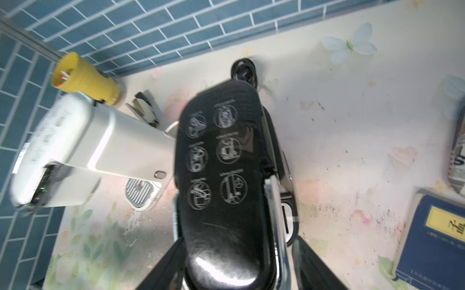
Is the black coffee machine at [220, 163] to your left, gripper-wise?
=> yes
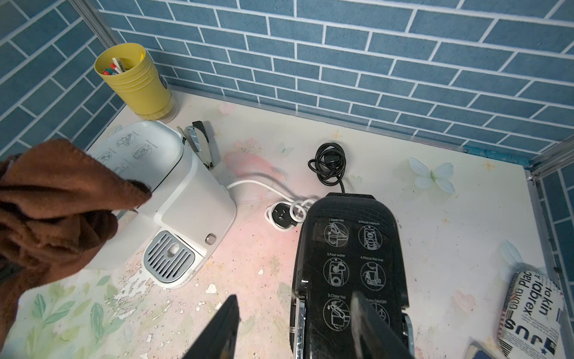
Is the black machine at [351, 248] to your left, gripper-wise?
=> no
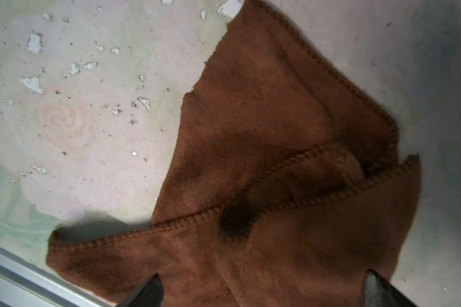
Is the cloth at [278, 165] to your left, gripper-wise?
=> no
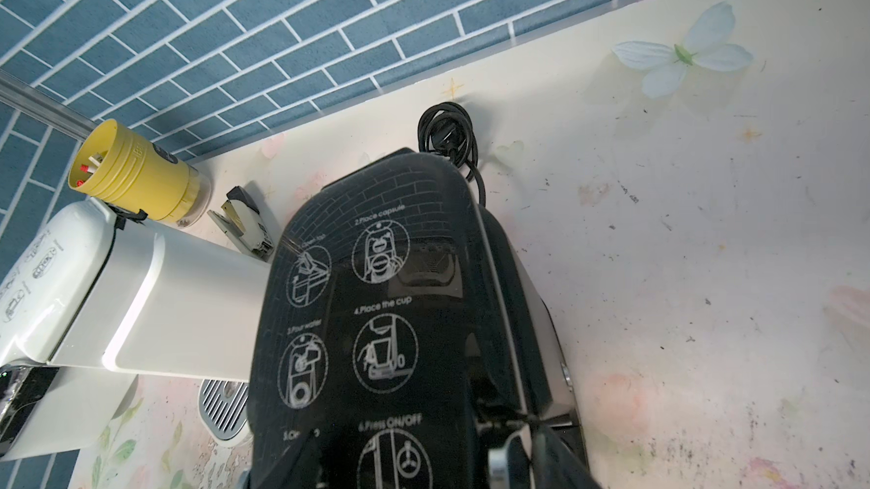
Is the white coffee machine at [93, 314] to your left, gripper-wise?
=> yes
